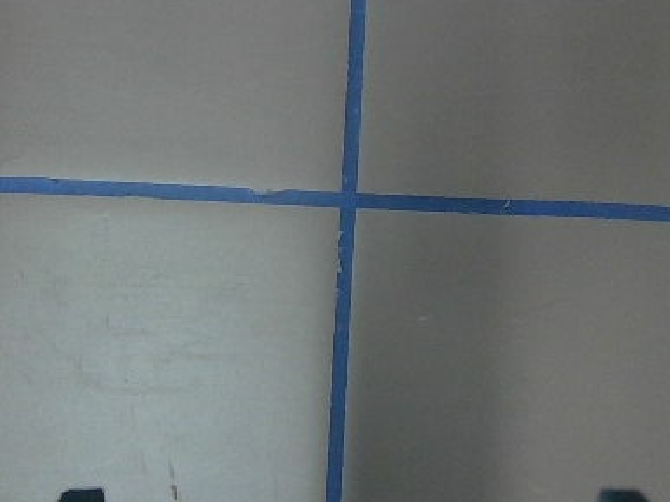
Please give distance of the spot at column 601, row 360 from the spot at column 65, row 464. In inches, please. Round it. 14 inches
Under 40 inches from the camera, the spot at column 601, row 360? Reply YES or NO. YES
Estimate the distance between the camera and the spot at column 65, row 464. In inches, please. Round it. 20 inches
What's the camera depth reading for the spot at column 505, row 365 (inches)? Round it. 21 inches
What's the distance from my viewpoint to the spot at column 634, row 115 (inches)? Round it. 21 inches
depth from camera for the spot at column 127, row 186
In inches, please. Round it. 20 inches
